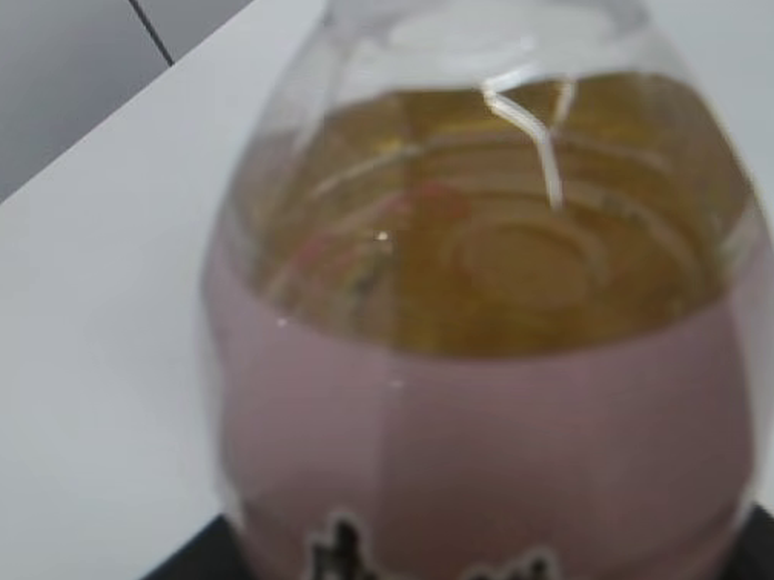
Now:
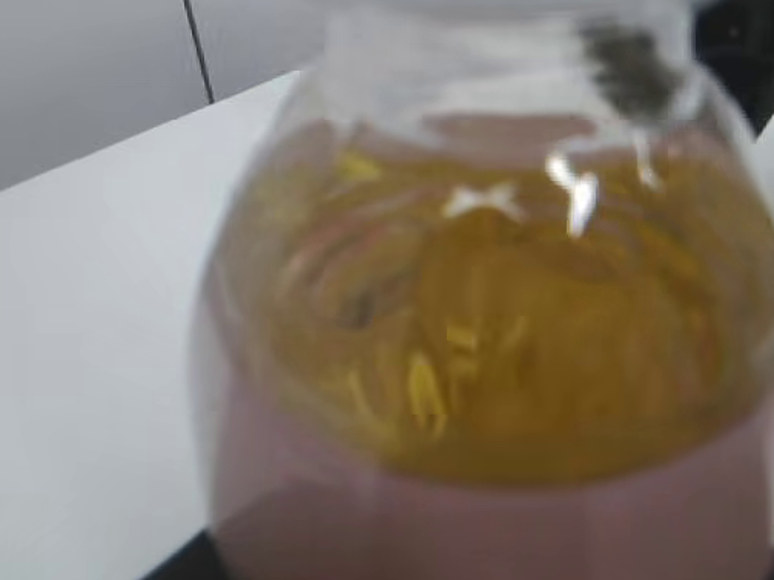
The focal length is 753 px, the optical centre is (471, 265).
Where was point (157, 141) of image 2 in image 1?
[132, 117]
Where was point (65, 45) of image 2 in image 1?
[18, 45]
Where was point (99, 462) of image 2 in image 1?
[161, 429]
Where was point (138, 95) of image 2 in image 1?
[105, 75]
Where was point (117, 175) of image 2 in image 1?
[104, 161]
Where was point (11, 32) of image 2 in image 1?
out of view
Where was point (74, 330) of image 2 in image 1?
[106, 317]
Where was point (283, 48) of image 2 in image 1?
out of view
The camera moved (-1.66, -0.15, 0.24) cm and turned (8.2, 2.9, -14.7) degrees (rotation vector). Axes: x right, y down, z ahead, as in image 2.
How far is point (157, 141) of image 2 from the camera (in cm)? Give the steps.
Match in image 1: (132, 117)
Lens distortion: small
With the camera's turn undone = (132, 117) rotated by (-8.2, -2.9, 14.7) degrees = (130, 138)
Parallax in x = 130 - 157 = -27 px
Pixels from centre = 130 - 471 = -341 px
Depth = (focal length * move right - pixels from centre * move ahead) / parallax = (753 * (-1.66) - (-341) * 0.24) / (-27) = (-1249.98 - (-81.84)) / (-27) = -1168.14 / (-27) = 43.3 cm
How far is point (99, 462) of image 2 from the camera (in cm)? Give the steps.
Match in image 1: (161, 429)
Lens distortion: small
With the camera's turn undone = (161, 429) rotated by (-8.2, -2.9, 14.7) degrees = (56, 455)
Parallax in x = 56 - 99 = -43 px
Pixels from centre = 56 - 471 = -415 px
Depth = (focal length * move right - pixels from centre * move ahead) / parallax = (753 * (-1.66) - (-415) * 0.24) / (-43) = (-1249.98 - (-99.6)) / (-43) = -1150.38 / (-43) = 26.8 cm
